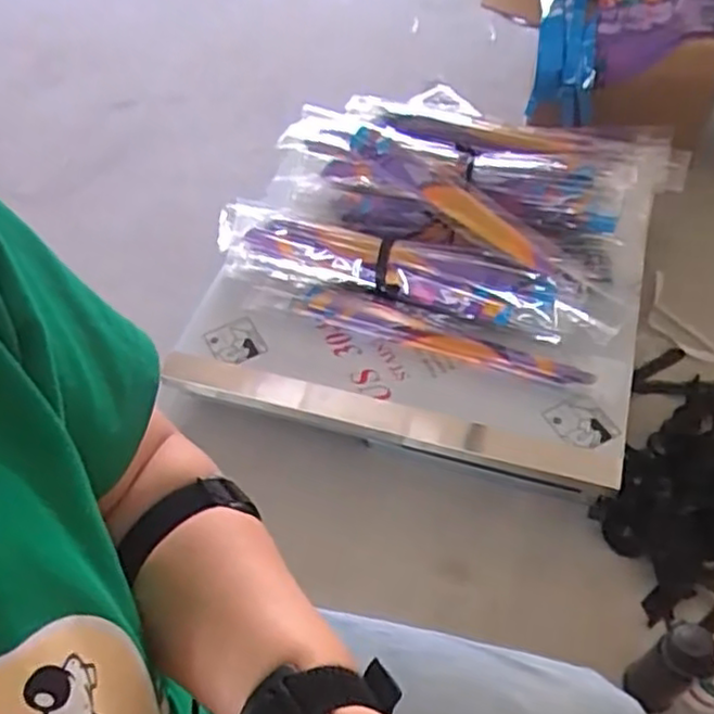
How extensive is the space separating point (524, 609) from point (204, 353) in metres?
0.67

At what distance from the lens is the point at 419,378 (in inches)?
48.59

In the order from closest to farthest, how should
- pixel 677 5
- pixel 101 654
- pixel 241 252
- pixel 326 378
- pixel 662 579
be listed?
pixel 101 654 → pixel 662 579 → pixel 326 378 → pixel 241 252 → pixel 677 5

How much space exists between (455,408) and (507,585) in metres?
0.29

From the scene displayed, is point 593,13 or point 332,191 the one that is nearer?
point 332,191

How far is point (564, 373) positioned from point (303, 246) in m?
0.50

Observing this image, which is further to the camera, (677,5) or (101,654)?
(677,5)

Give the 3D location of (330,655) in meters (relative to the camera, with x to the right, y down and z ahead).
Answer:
(-0.011, 0.126, 0.308)

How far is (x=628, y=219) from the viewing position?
1281 millimetres

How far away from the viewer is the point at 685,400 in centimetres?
130.0

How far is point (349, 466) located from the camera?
1259mm

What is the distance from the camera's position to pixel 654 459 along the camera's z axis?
1.23 meters

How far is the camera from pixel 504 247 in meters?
1.26

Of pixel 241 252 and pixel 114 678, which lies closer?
pixel 114 678

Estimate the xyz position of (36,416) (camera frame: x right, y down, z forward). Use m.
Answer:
(-0.120, 0.022, 0.273)

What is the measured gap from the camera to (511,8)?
1.69 metres

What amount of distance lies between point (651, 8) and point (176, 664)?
165.3 centimetres

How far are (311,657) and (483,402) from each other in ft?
3.04

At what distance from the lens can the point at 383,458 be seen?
4.148 feet

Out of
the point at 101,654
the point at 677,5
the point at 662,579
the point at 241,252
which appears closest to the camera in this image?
the point at 101,654

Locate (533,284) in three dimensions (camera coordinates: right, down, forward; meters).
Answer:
(0.291, -0.119, 1.208)

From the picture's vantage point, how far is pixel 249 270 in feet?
4.53

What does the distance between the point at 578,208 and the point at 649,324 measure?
27.6 centimetres
